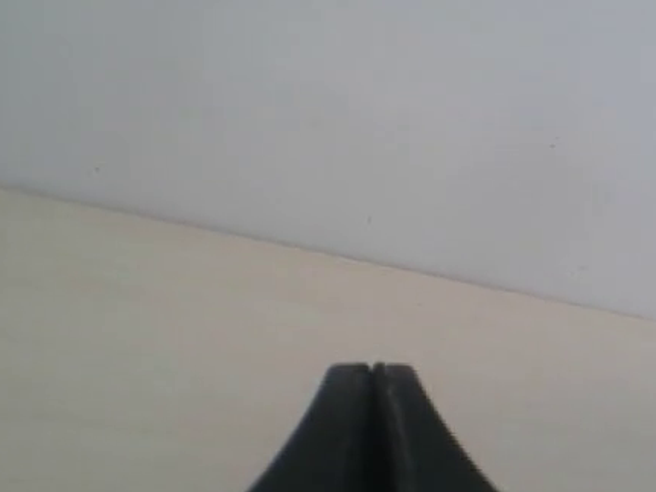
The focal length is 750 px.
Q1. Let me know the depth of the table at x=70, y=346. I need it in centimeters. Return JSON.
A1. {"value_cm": 49.2}

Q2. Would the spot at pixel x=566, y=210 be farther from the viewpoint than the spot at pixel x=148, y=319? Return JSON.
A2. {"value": true}

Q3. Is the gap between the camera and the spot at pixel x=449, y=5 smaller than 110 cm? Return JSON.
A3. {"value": true}

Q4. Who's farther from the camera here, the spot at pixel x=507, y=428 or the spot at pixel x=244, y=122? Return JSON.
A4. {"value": "spot at pixel x=244, y=122"}

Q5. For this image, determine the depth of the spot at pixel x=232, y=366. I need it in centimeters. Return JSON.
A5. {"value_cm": 52.5}

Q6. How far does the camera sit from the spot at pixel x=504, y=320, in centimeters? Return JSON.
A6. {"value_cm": 72.4}

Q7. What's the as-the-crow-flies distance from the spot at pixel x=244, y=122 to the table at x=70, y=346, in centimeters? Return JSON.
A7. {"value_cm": 25.2}

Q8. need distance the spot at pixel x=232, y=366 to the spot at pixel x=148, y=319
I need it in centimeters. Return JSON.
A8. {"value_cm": 7.2}

